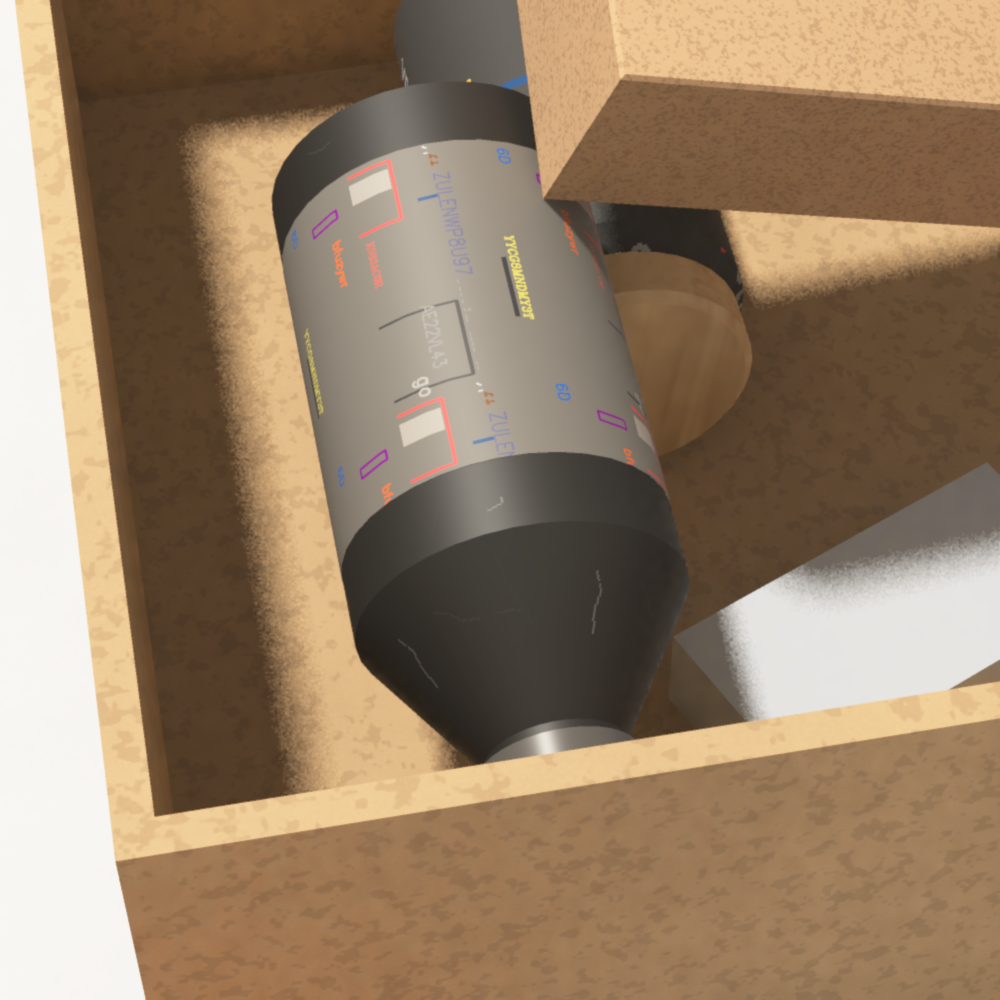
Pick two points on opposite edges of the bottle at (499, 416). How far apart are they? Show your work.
Real size ≈ 6.1 cm
Opposite edges: (318, 453), (639, 389)
Apparent size = √((639 - 318)² + (453 - 389)²) = 327 px
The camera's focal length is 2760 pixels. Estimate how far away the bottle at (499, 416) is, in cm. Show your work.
Distance = focal length · real size / apparent size = 2760 · 6.1 / 327 = 51.5 cm
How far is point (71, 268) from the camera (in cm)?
49.7
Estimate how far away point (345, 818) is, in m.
0.425
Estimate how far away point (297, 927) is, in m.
0.446
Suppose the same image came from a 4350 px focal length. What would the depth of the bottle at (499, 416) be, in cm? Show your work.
Distance = focal length · real size / apparent size = 4350 · 6.1 / 327 = 81.1 cm
